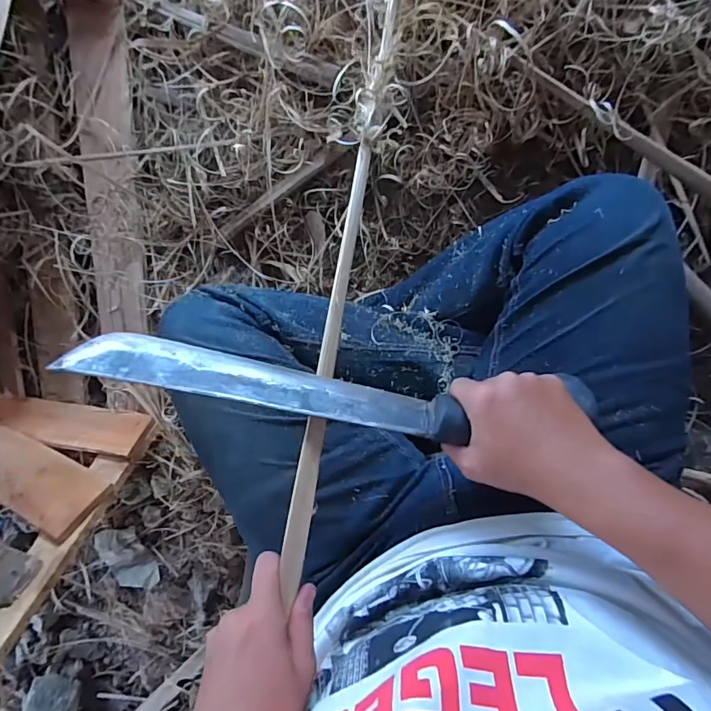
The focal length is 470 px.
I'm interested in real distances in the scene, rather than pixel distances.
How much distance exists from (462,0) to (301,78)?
7.72 inches

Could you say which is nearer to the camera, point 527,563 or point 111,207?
point 527,563

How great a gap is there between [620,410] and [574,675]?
22.2 centimetres

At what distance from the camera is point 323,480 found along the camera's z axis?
43.1 cm

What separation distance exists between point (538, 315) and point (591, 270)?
60 millimetres

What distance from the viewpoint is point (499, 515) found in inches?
15.34

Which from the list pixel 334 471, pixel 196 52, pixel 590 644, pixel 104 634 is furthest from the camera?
pixel 104 634

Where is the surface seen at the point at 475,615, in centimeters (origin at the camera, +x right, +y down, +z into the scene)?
(7.4, 16.1, 29.2)

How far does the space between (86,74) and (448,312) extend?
0.568m

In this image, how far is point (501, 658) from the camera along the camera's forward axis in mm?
273

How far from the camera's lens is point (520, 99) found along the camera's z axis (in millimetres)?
525

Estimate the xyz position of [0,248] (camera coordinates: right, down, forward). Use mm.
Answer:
(-500, -150, 663)

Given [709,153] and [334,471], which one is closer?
[334,471]

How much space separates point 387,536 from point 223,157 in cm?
52.2

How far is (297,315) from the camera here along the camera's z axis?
48.5cm

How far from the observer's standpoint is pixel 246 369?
0.358 meters

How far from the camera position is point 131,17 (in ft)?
1.974

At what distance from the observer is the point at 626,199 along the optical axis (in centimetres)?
43.3

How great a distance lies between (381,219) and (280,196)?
13.8 cm

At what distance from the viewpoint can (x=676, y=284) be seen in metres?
0.431

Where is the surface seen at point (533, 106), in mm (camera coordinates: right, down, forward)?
(206, -288, 545)

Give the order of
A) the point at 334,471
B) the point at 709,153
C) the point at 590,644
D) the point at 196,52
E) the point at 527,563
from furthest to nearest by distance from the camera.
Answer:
1. the point at 196,52
2. the point at 709,153
3. the point at 334,471
4. the point at 527,563
5. the point at 590,644

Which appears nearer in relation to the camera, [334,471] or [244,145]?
[334,471]
